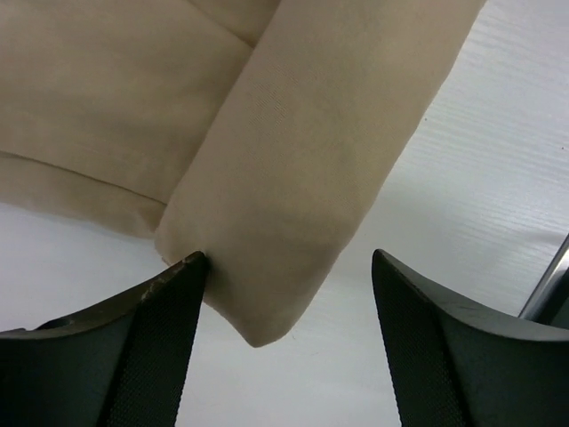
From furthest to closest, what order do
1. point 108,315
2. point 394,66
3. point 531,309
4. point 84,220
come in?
point 531,309 > point 84,220 > point 394,66 > point 108,315

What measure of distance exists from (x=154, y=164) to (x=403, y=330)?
150mm

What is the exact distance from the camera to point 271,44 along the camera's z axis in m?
0.147

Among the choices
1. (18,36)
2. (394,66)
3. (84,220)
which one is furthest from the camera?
(84,220)

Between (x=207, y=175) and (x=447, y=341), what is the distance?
0.386 ft

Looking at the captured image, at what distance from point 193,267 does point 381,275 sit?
0.232 feet

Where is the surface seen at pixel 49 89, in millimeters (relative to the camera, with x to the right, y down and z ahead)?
(-123, -64, 177)

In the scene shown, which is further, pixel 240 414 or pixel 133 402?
pixel 240 414

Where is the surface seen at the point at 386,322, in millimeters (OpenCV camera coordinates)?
(35, 39, 126)

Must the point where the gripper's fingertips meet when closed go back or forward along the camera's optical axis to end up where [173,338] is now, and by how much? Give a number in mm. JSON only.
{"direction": "back", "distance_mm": 41}

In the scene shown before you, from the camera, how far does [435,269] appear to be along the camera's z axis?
0.756ft

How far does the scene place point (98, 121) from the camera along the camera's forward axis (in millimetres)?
180

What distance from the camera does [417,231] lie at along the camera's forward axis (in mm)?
220

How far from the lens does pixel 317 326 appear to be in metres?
0.240

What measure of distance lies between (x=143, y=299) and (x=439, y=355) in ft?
0.247

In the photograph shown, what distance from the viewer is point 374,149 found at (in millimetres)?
149

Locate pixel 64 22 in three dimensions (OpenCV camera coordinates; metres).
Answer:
(-0.109, -0.093, 0.166)

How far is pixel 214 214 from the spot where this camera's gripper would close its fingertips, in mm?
37

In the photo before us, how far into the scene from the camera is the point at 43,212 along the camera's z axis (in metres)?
0.201

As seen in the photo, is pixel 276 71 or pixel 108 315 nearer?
pixel 108 315

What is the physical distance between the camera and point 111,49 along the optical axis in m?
0.167

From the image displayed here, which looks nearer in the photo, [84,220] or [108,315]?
[108,315]

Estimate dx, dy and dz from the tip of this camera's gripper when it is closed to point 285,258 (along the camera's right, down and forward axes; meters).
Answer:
(0.000, 0.000, 0.004)

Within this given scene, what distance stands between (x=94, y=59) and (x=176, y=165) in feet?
0.210

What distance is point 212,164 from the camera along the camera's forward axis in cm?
15.7

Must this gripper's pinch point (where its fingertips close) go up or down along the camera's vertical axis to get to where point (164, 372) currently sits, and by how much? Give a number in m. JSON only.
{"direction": "down", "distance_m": 0.027}

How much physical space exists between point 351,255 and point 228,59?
13.5 centimetres
